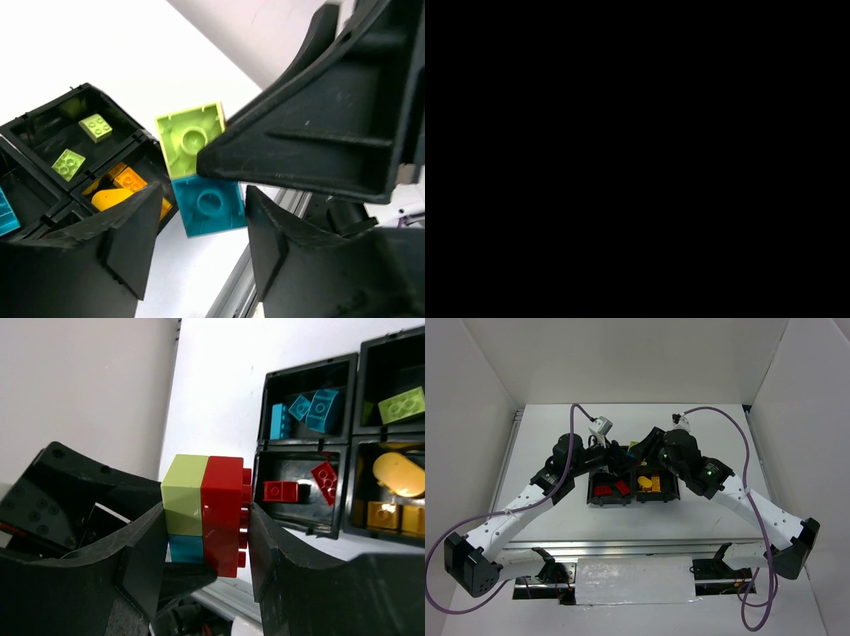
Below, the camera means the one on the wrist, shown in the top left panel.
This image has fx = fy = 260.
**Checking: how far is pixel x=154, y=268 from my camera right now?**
approximately 0.401 m

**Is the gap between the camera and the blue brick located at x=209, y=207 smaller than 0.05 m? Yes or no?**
no

